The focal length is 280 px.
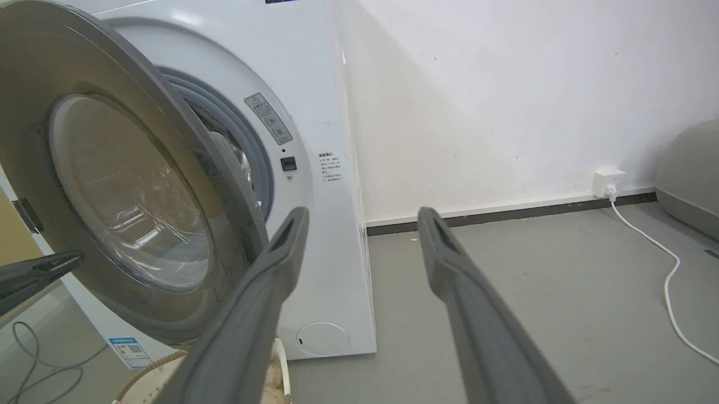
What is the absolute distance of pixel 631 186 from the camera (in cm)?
99.5

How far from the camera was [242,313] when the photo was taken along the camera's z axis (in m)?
0.066

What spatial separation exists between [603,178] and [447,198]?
0.562 metres

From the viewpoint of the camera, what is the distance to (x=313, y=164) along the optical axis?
418 mm

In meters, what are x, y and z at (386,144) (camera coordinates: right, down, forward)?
(0.095, -0.188, 0.917)

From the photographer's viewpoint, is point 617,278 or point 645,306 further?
point 617,278

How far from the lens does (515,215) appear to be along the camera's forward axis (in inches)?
40.69

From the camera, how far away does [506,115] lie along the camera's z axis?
0.889 m

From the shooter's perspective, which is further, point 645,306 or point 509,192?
point 509,192

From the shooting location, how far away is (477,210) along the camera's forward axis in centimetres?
102.3

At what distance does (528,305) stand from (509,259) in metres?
0.189

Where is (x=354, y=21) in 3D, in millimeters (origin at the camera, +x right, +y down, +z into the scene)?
(-8, -512, 774)

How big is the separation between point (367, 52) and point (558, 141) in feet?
2.338

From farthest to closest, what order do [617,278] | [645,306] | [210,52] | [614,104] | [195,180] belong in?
[614,104], [617,278], [645,306], [210,52], [195,180]

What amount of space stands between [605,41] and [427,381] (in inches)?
42.61

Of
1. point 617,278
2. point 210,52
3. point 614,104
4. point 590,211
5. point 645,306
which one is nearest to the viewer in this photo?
point 210,52

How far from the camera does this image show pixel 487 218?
40.80 inches

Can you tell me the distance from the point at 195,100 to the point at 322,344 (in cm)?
52.3

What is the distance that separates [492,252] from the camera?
89.9 centimetres

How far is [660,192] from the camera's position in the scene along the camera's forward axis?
92.0 cm

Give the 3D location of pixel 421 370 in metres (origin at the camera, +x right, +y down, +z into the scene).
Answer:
(0.137, 0.367, 0.589)

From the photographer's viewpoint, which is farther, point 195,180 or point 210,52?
point 210,52

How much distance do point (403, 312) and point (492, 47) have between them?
0.810 meters
